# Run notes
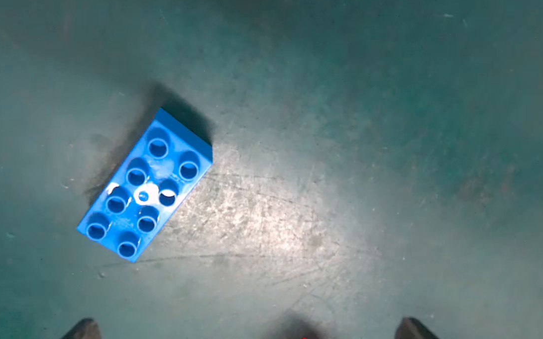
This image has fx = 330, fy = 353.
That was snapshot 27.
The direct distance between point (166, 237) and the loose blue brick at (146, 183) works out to 46 mm.
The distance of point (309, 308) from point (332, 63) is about 139 mm.
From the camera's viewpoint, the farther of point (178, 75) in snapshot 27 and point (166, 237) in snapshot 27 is point (166, 237) in snapshot 27.
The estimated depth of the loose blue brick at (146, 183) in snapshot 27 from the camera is 143 mm.
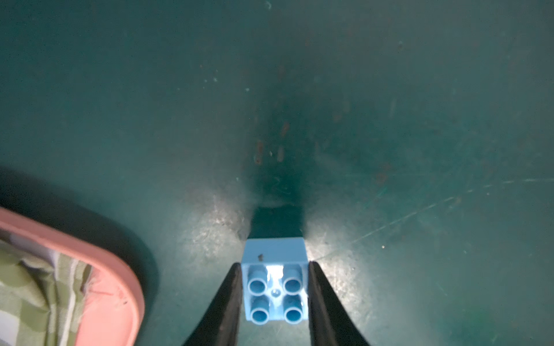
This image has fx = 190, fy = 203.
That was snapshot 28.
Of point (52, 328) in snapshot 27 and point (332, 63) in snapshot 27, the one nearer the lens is point (332, 63) in snapshot 27.
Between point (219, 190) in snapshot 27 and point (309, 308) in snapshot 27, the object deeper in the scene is point (309, 308) in snapshot 27.
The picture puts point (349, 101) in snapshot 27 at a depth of 167 mm.
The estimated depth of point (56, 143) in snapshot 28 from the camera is 96 mm.
